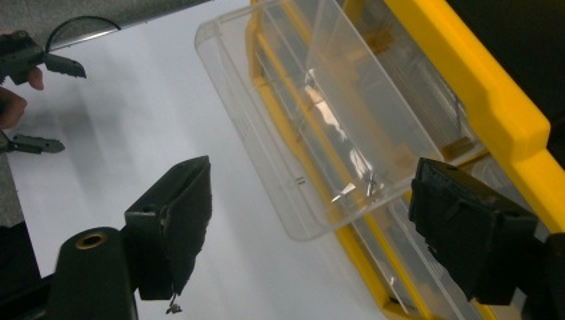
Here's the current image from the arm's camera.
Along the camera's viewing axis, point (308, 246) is 15.7 inches out.
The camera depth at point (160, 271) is 2.7 inches.
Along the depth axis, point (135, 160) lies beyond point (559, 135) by 11.7 inches.
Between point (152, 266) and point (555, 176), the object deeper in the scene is point (555, 176).
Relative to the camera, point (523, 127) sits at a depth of 4.6 inches.
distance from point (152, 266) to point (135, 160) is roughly 15.7 inches
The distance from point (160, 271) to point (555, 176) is 5.9 inches.
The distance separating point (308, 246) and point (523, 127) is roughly 12.5 inches.
